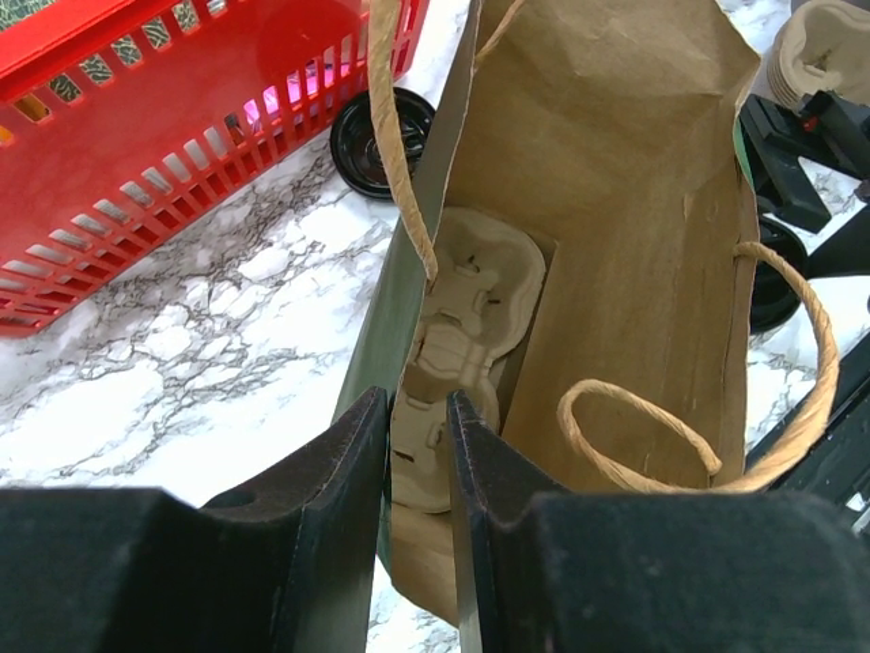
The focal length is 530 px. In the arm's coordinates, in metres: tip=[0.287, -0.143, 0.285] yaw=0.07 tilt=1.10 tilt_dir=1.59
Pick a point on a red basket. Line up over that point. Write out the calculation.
Red basket: pixel (110, 169)
Going straight down, the gripper lands at: (396, 435)
Error right in the image: about -0.164 m
Error up in the image: about 0.139 m
Image right, in the arm's axes = (cos(yaw), sin(yaw)) = (cos(0.07), sin(0.07)) = (0.998, 0.070)
Image up, in the arm's axes = (-sin(yaw), cos(yaw)) = (-0.070, 0.998)
Move = error right * image right + error up * image up = -0.164 * (0.998, 0.070) + 0.139 * (-0.070, 0.998) = (-0.173, 0.127) m
Goal = tip + move = (0.287, -0.143) + (-0.173, 0.127) = (0.114, -0.016) m
Length of the move = sqrt((-0.173)^2 + 0.127^2) = 0.215 m
Already lined up (within 0.02 m)? 0.215 >= 0.02, so no
